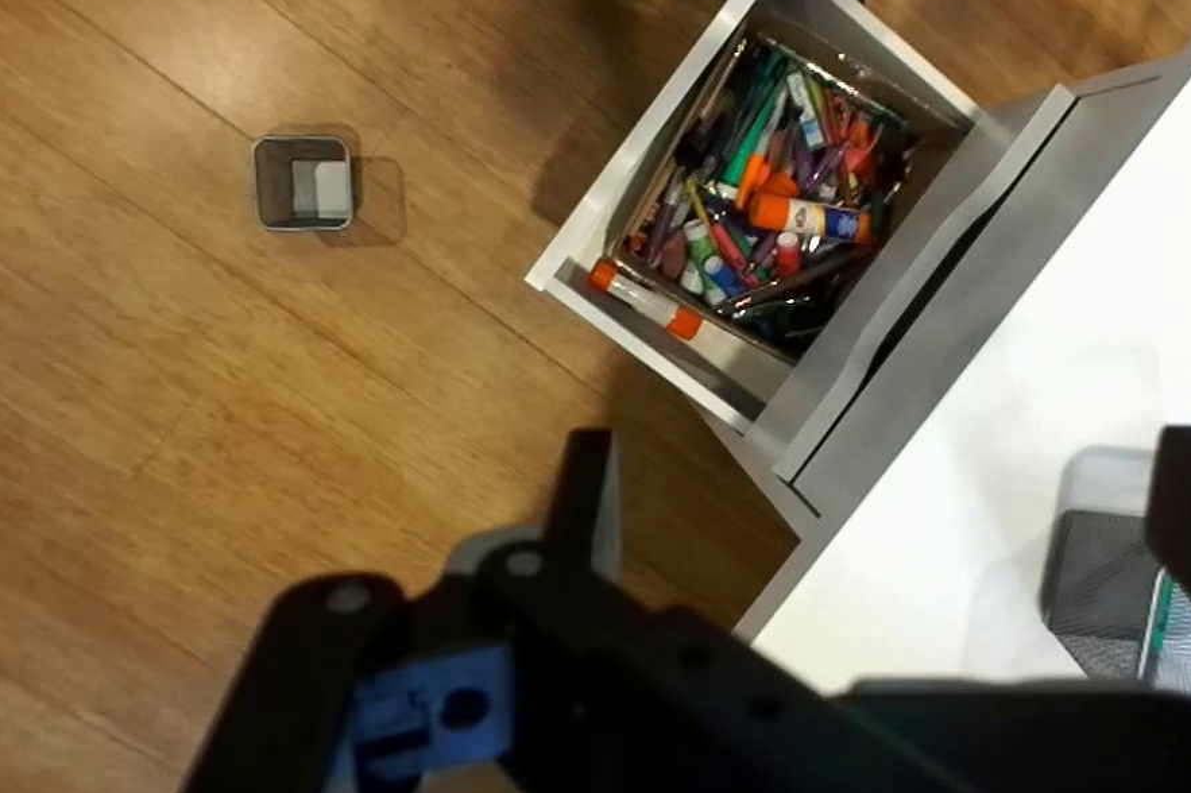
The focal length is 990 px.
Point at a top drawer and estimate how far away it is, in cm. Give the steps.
Location: (733, 378)
Edges: (661, 373), (903, 44)
Span in the image = √((903 − 661)² + (373 − 44)²) = 408 px
Actual span ≈ 31.1 cm
Depth = focal length × actual span ÷ span in the image = 990 × 31.1 ÷ 408 = 75.5 cm
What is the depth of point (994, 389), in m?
0.521
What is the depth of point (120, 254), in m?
1.116
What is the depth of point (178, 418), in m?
1.153
